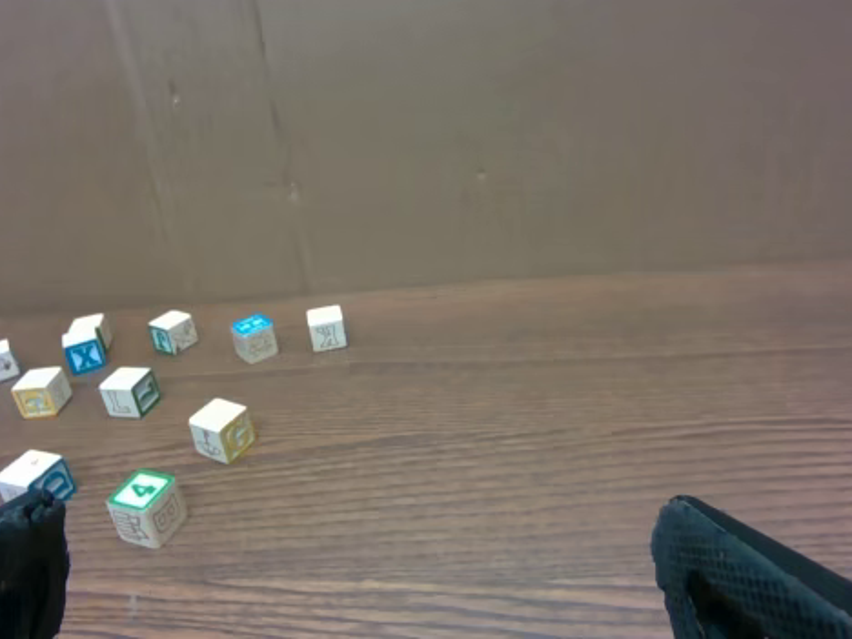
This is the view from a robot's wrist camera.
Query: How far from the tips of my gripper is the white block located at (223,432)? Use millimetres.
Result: 319
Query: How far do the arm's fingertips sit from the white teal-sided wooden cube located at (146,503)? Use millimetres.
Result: 283
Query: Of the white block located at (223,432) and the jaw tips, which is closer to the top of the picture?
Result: the white block located at (223,432)
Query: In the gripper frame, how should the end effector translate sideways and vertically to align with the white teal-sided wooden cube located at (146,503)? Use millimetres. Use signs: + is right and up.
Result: [-130, -168]
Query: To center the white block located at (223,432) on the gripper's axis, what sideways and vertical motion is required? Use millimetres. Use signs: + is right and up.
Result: [-102, -167]
